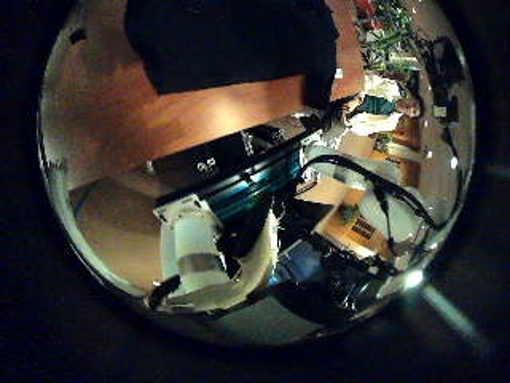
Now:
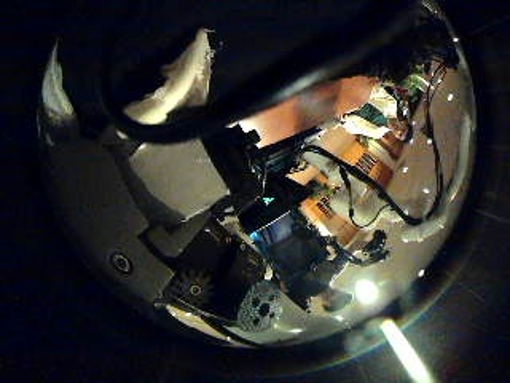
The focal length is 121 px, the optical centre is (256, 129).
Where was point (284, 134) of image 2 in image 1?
[251, 118]
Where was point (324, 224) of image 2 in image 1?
[364, 246]
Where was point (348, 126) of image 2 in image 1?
[357, 128]
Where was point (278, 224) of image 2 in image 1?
[300, 260]
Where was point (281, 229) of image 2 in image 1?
[306, 264]
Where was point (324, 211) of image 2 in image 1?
[361, 233]
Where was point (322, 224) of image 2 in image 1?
[362, 246]
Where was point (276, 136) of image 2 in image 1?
[238, 119]
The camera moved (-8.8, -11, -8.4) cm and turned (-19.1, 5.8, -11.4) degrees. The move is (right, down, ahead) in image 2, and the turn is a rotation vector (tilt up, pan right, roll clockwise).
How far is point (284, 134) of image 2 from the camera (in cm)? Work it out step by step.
In image 1: (251, 118)
Lens distortion: small
With the camera's turn undone = (251, 118) rotated by (19.1, -5.8, 11.4) degrees = (244, 72)
Disparity in y = 72 - 134 = -62 px
Pixels from centre = 72 - 129 = -57 px
Depth = (focal length * move down - pixels from centre * move ahead) / disparity = (121 * (-11) - (-57) * (-8.4)) / (-62) = (-1331 - 478.8) / (-62) = -1809.8 / (-62) = 29.2 cm
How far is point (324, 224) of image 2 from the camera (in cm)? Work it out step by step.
In image 1: (364, 246)
Lens distortion: too large to triangulate
Depth: about 335.1 cm
